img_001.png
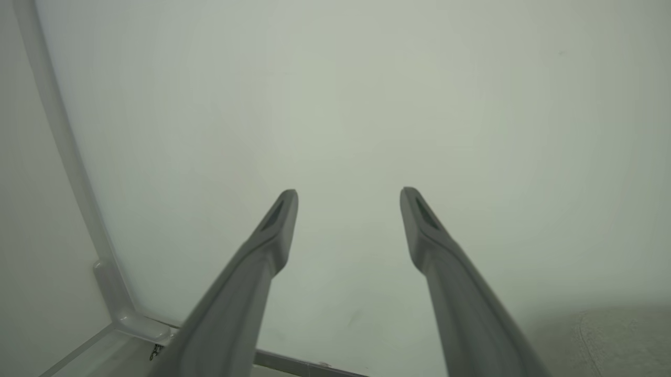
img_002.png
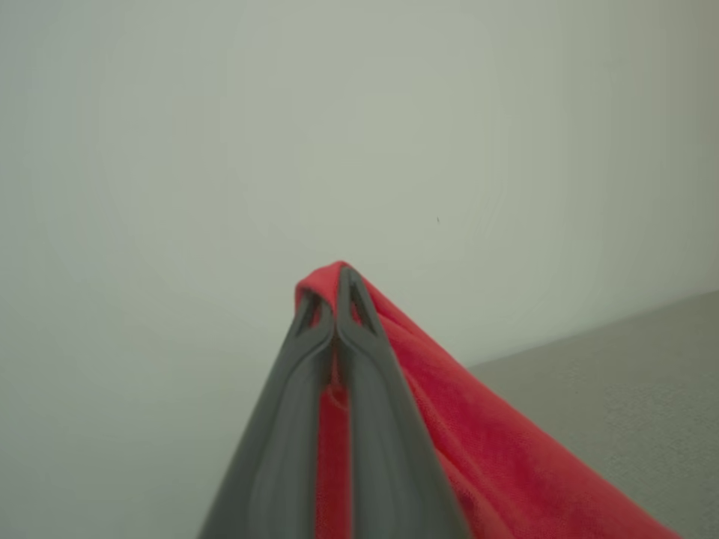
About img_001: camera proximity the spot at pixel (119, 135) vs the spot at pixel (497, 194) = The spot at pixel (497, 194)
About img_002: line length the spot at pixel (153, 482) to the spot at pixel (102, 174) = 48cm
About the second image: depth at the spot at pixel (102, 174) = 44cm
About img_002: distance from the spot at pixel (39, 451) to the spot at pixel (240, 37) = 65cm
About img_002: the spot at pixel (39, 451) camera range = 48cm
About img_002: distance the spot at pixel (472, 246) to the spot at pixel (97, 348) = 61cm
